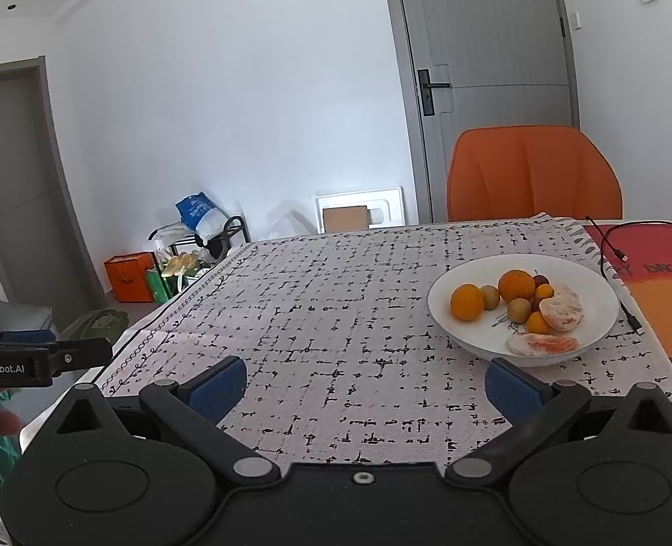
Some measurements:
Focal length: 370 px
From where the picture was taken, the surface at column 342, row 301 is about 48 centimetres away.
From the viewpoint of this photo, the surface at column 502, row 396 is 11 centimetres away.
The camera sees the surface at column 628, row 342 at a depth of 28 centimetres.
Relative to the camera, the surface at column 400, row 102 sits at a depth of 168 centimetres.
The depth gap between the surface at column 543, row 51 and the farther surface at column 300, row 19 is 23 centimetres.
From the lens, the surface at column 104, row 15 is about 174 centimetres away.
